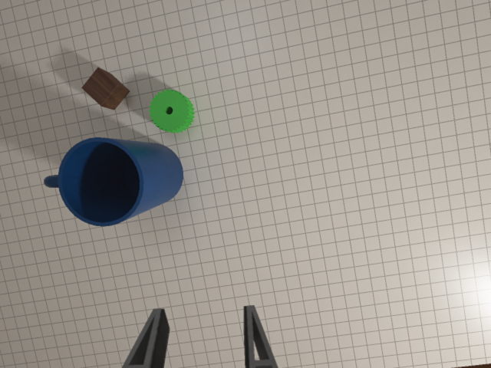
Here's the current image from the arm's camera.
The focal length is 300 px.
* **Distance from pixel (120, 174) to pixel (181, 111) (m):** 0.094
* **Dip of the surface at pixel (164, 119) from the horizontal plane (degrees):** 0
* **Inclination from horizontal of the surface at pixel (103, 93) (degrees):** 1
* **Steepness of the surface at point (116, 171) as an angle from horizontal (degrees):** 90
